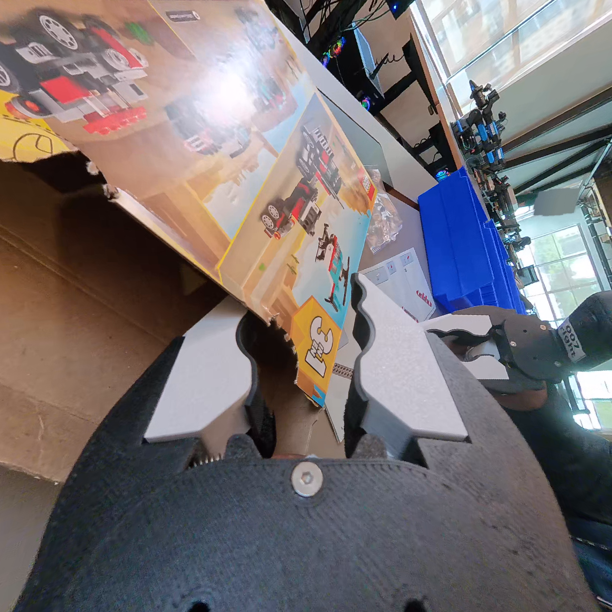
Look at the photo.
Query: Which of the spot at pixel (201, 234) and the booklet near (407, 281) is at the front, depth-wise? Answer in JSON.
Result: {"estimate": "spot at pixel (201, 234)"}
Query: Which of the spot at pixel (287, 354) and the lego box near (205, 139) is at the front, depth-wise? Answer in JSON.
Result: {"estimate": "lego box near (205, 139)"}
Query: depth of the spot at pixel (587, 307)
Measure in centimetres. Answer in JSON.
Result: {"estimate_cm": 22.1}
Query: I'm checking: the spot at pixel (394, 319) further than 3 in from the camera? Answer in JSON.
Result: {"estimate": true}
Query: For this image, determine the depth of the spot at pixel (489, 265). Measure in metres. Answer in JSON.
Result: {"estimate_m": 0.441}
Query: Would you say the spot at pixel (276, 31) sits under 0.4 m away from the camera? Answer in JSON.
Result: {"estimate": true}
